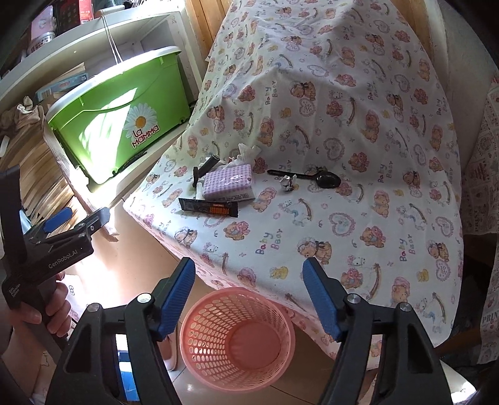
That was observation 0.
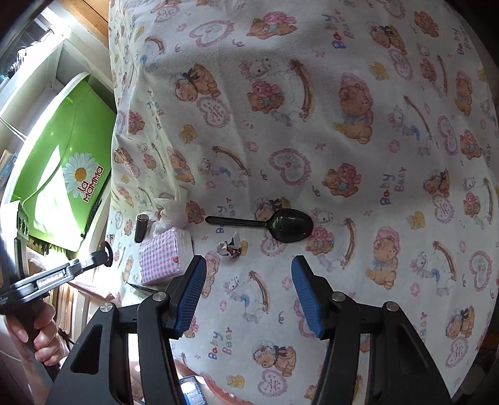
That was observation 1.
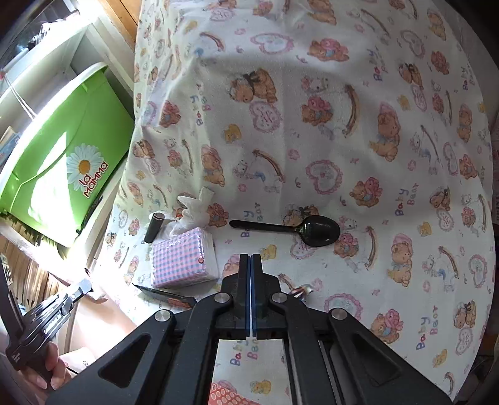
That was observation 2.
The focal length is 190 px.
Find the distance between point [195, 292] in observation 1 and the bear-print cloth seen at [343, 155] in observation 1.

13.1 centimetres

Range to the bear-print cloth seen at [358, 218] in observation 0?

21.0 centimetres

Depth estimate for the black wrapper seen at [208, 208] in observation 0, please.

26.8 centimetres

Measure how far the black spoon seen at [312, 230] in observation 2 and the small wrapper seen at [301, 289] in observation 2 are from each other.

5.5 centimetres

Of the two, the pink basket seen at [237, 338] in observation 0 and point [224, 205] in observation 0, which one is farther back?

the pink basket seen at [237, 338] in observation 0

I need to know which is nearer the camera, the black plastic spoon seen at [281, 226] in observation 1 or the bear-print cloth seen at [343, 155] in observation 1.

the bear-print cloth

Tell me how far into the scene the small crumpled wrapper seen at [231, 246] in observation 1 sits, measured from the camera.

18.1 centimetres

